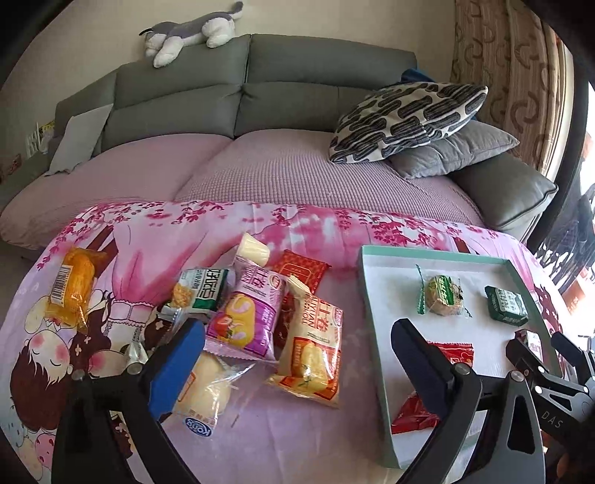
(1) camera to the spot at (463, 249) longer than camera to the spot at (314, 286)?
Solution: Yes
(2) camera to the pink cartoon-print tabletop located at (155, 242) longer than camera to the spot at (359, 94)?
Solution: No
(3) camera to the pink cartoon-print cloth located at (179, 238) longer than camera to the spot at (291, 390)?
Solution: Yes
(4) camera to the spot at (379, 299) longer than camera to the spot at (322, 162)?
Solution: No
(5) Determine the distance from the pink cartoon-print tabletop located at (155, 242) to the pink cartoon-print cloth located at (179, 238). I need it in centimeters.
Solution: 3.6 cm
